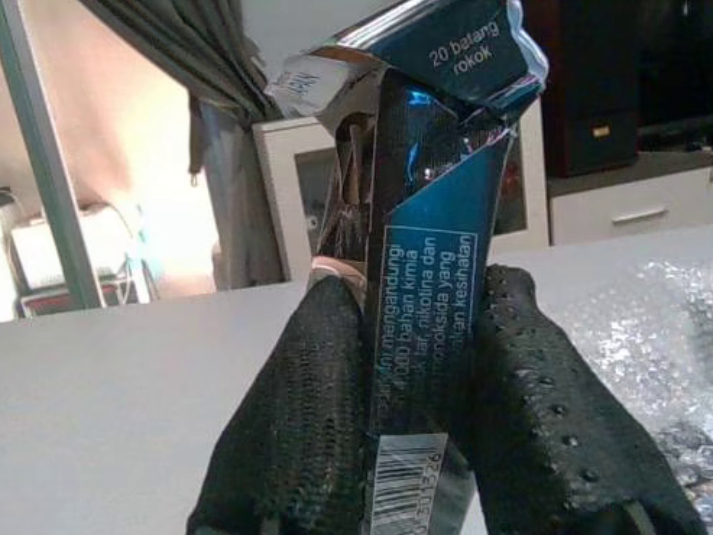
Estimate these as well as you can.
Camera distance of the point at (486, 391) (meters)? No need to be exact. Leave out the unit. 0.07
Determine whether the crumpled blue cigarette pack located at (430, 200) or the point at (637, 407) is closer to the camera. crumpled blue cigarette pack located at (430, 200)
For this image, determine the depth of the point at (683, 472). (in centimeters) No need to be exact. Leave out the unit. 22
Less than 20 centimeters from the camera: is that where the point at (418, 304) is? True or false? true
